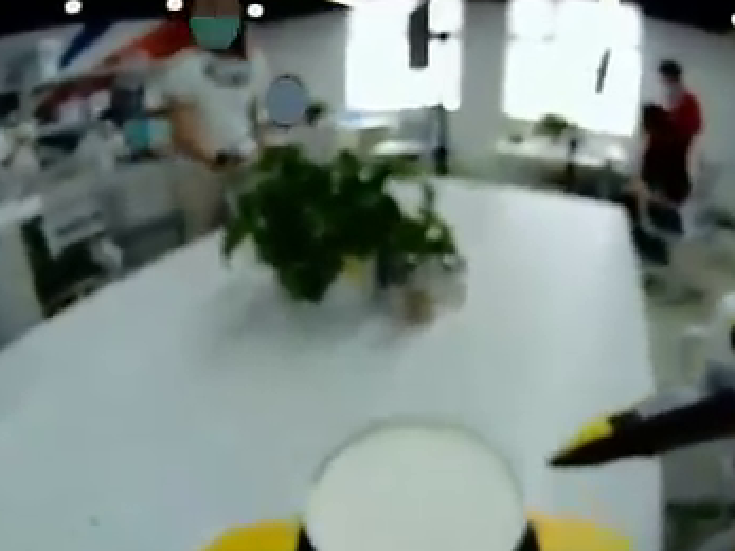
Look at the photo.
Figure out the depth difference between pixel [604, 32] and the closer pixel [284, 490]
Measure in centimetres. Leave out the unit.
353

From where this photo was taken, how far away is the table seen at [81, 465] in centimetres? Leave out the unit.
47

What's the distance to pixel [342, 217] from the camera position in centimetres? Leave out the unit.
69

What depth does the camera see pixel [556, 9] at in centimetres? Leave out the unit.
415

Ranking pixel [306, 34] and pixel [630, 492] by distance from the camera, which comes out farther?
pixel [306, 34]

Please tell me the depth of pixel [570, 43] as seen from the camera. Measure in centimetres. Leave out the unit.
421

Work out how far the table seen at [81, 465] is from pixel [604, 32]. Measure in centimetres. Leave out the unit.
548

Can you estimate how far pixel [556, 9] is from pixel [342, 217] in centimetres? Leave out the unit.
502

